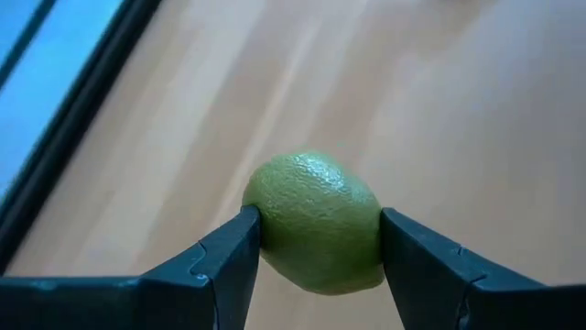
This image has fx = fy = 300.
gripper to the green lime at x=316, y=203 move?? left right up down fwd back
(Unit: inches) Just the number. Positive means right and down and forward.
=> [-0.1, -0.5, -0.4]
